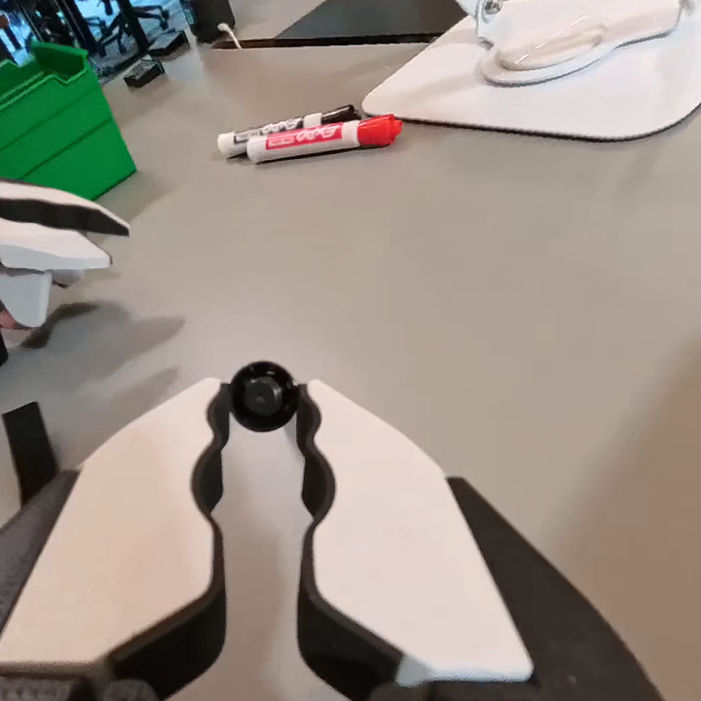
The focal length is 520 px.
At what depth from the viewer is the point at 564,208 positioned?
11.75 inches

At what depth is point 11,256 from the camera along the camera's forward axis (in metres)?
0.256

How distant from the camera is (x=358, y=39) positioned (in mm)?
573

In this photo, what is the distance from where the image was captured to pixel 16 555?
67 millimetres

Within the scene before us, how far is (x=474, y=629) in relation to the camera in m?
0.069

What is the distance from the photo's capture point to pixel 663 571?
0.545ft

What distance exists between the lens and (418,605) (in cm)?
7.1

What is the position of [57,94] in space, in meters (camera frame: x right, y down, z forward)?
(-0.248, -0.210, 0.431)

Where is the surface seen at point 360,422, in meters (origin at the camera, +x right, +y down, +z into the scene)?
(0.001, 0.016, 0.112)

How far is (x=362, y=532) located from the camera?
82 mm

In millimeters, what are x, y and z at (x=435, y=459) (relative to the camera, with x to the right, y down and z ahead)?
(31, 46, 210)

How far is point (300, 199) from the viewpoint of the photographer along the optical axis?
1.254 feet
